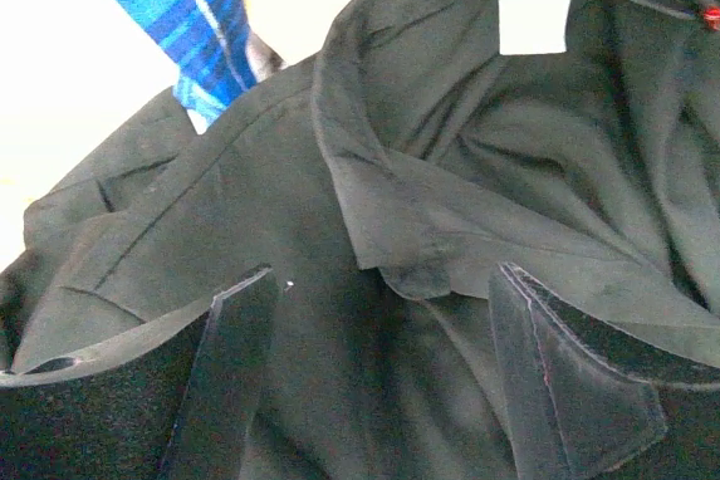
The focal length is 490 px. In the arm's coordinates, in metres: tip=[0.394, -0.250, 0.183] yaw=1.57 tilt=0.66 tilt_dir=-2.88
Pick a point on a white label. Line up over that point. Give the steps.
White label: at (534, 6)
Where the gripper would land: (420, 217)
Offset right in the picture ~ 0.046 m
Offset up in the picture ~ 0.091 m
Picture right, in the arm's axes = (cos(yaw), sin(yaw)) = (cos(1.57), sin(1.57)) = (0.001, 1.000)
Picture up, in the arm's axes = (-sin(yaw), cos(yaw)) = (-1.000, 0.001)
Move = offset right * picture right + offset up * picture up = 0.046 * (0.001, 1.000) + 0.091 * (-1.000, 0.001) = (-0.091, 0.046) m
Target = tip + move = (0.394, -0.250) + (-0.091, 0.046) = (0.303, -0.204) m
Distance to move = sqrt((-0.091)**2 + 0.046**2) = 0.102 m
Lined up before the move (within 0.02 m)? 0.102 >= 0.02, so no
